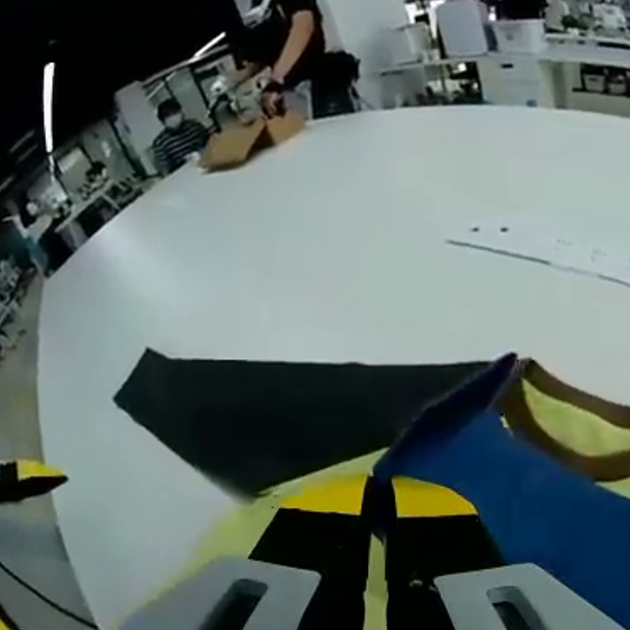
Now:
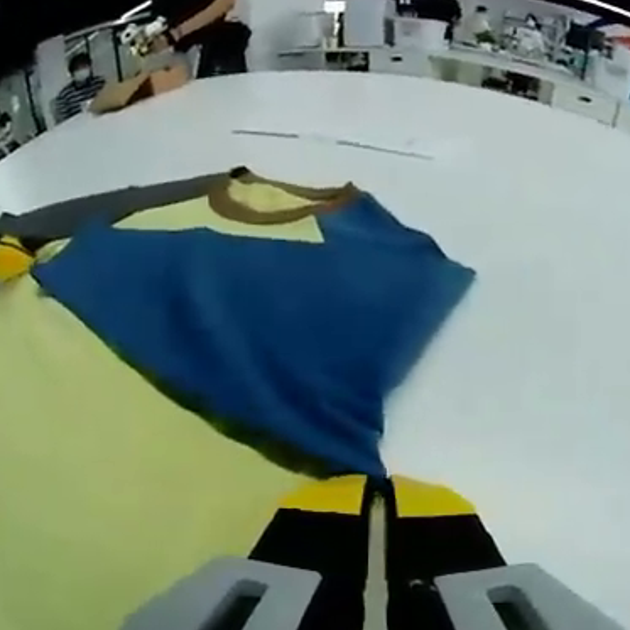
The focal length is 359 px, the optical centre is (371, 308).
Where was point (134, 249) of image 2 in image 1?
hidden
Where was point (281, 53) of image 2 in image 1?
[381, 72]
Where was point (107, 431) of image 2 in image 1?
out of view
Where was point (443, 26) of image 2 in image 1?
[540, 23]
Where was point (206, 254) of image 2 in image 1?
[563, 545]
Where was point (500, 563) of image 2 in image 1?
on the gripper
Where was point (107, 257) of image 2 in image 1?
hidden
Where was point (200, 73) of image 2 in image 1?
[315, 113]
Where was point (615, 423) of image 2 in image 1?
out of view
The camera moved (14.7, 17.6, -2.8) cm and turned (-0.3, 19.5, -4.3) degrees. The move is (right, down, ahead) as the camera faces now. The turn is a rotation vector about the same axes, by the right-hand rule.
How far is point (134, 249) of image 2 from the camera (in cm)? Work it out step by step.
Same point in image 1: hidden, so can't triangulate
Depth by eye ≈ 21.9 cm
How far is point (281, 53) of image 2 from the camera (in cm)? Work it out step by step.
Same point in image 1: (381, 72)
Lens distortion: too large to triangulate
Depth by eye ≈ 219.5 cm
